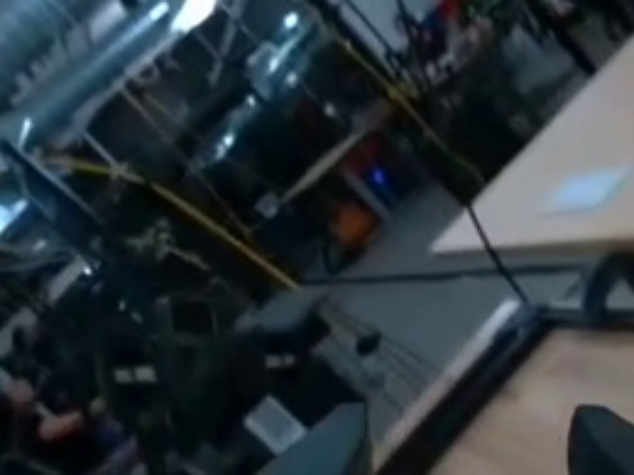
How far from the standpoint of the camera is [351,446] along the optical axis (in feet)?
0.29

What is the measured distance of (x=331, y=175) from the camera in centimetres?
504.8

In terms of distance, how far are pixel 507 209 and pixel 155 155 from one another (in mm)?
3947

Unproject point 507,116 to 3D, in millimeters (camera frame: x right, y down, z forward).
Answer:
(1069, -669, 4391)

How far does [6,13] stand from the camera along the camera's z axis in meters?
3.80

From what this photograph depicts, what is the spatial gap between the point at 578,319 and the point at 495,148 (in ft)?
12.23

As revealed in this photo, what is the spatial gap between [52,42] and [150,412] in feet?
12.39

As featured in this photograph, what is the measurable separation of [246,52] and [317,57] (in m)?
0.44

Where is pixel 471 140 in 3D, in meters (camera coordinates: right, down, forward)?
(0.874, -0.538, 4.446)

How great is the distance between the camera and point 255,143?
5043 millimetres

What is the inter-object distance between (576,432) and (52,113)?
461.8 centimetres

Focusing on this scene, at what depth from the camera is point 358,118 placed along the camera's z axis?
507.6 centimetres

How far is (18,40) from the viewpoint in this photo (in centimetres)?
392.2

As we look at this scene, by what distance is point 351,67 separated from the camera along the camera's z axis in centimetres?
510.5

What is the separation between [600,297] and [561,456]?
0.640 feet

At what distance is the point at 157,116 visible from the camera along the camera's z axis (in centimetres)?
500.8

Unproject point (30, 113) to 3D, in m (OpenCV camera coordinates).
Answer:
(-1.493, -0.641, 4.379)

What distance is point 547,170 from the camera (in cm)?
124.8
